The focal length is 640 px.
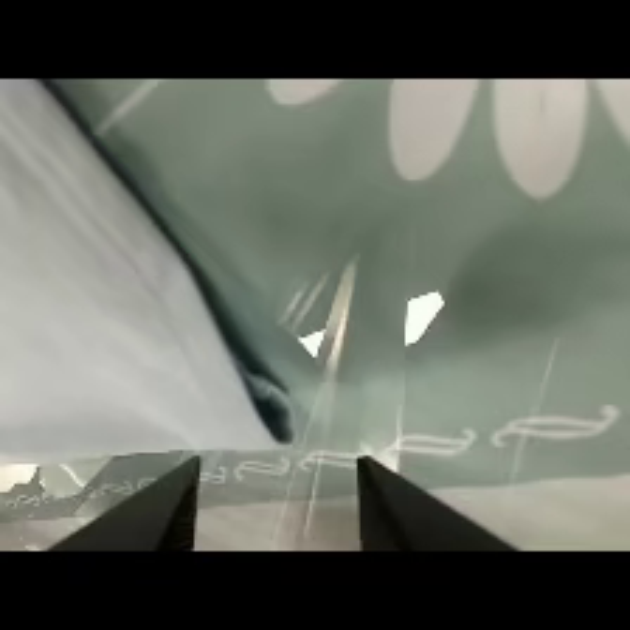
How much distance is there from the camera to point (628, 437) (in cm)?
16.7

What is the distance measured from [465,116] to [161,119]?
0.07m

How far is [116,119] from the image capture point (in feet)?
0.50

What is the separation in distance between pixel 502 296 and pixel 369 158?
45 millimetres

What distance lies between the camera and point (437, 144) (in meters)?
0.13

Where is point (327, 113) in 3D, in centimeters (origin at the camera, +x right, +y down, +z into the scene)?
(1.1, -4.8, 13.1)

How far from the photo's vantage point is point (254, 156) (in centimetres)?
14.5

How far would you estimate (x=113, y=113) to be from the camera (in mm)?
151

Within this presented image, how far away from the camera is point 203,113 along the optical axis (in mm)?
142

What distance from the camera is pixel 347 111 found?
129 mm

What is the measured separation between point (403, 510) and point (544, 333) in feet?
0.18

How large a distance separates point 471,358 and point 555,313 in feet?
0.09

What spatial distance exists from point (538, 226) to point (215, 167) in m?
0.07

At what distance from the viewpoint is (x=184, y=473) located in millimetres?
177

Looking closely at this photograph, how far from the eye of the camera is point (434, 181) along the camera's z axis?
0.13m

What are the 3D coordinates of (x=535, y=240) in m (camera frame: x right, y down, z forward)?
(0.055, -0.023, 0.136)

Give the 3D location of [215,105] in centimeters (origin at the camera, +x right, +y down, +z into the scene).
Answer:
(-1.3, -5.3, 14.0)

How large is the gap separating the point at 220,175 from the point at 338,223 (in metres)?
0.03
